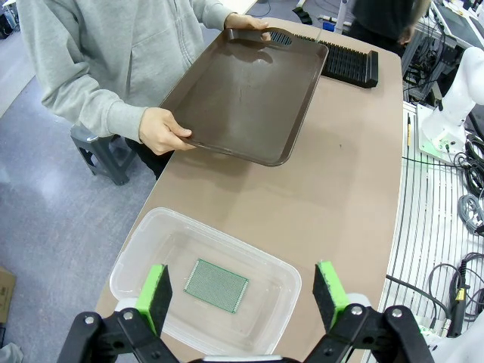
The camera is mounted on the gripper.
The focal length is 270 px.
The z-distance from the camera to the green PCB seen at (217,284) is 54.5 cm.
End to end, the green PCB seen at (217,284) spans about 11.8 cm.
